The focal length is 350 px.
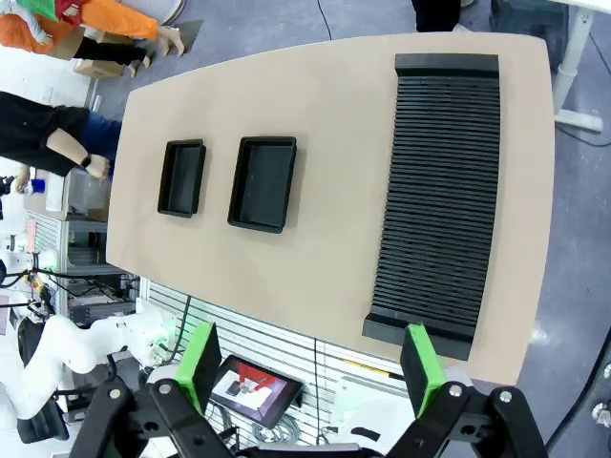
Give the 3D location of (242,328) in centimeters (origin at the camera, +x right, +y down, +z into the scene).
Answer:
(-17.4, 24.8, 90.7)

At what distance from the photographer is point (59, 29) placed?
1644mm

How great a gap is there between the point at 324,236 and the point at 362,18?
1.470m

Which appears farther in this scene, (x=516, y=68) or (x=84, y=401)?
(x=84, y=401)

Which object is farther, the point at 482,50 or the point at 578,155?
the point at 578,155

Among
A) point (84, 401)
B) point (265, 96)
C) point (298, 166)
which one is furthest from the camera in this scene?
point (84, 401)

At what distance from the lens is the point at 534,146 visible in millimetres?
445

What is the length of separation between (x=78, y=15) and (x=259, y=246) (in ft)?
6.789

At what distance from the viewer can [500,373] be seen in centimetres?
46.3

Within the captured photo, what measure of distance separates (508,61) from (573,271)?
1039 millimetres

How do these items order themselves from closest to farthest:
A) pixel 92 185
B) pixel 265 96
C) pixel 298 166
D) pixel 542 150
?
pixel 542 150 < pixel 298 166 < pixel 265 96 < pixel 92 185

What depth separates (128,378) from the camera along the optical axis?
96.53 inches

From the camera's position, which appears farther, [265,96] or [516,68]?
[265,96]

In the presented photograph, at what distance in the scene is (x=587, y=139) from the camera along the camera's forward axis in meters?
1.015

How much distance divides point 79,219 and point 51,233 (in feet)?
0.887

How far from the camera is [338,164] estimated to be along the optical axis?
618 mm

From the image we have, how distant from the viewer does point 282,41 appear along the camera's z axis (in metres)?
1.744

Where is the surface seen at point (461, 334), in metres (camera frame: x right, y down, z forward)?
(0.243, 0.149, 0.479)

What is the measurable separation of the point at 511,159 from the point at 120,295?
245.7cm

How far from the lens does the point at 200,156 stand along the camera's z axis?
771mm

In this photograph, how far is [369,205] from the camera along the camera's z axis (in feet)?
1.927

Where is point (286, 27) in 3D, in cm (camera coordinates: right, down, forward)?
(-10.8, -123.2, 172.5)

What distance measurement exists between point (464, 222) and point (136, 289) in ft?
7.235
